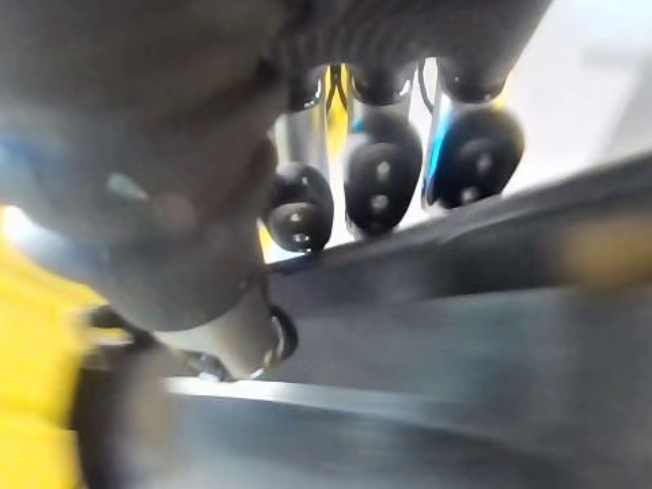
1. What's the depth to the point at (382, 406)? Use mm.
131 millimeters
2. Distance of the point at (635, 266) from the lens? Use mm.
93 millimeters
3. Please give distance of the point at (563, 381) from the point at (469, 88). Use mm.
83 millimeters
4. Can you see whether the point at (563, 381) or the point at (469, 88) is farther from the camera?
The point at (563, 381)
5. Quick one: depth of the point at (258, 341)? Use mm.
105 millimeters
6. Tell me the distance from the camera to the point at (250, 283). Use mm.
88 millimeters
